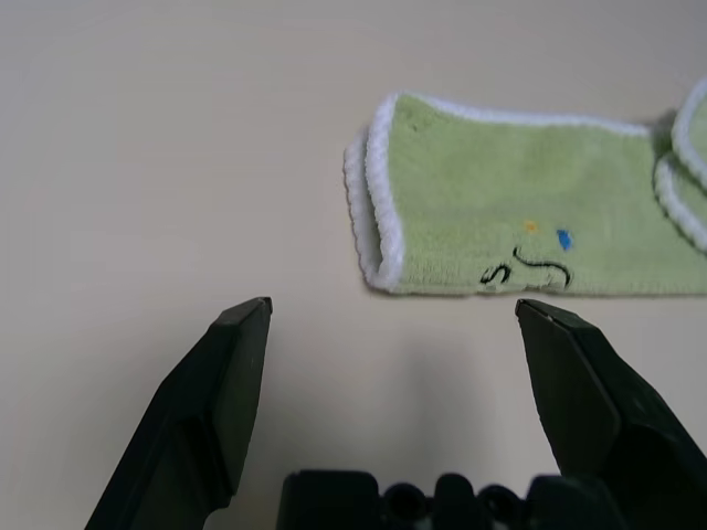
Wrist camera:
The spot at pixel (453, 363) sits 0.18 m from the camera.
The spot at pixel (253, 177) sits 0.20 m from the camera.
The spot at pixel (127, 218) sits 0.18 m from the camera.
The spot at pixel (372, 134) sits 0.21 m from the camera.
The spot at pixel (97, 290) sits 0.16 m from the camera.
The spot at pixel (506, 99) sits 0.28 m from the camera.
